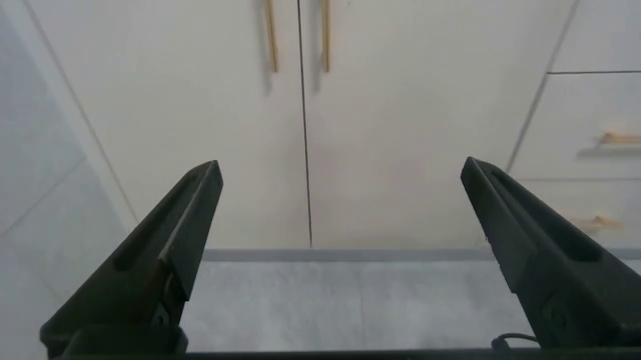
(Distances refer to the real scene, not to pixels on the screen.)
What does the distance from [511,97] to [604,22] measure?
0.512 ft

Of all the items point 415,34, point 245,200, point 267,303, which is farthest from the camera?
point 267,303

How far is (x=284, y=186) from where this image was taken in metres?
0.680

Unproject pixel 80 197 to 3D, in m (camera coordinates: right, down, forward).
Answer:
(-0.458, 0.022, 0.632)

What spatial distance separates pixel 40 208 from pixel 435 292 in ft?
2.763

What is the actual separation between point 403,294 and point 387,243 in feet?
0.473

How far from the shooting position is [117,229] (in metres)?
0.738

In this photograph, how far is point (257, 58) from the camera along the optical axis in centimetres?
51.8

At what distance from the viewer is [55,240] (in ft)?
1.906

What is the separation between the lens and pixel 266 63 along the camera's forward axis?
52.3 cm

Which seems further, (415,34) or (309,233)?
(309,233)

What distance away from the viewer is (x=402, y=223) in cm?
74.2

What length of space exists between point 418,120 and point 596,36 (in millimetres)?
291

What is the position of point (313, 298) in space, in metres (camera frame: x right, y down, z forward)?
(-0.004, 0.281, 0.813)

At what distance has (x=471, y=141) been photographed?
0.606m

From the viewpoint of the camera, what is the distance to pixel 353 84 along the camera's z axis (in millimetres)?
543

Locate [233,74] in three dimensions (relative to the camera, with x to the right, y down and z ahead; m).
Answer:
(-0.135, -0.184, 0.535)

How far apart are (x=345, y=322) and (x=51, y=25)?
788 millimetres

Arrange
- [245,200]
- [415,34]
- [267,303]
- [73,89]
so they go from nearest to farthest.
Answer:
[415,34] < [73,89] < [245,200] < [267,303]

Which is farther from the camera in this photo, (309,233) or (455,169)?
(309,233)

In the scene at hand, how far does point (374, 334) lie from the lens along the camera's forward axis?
2.420ft

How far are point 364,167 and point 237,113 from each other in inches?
10.25

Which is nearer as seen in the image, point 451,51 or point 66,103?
point 451,51
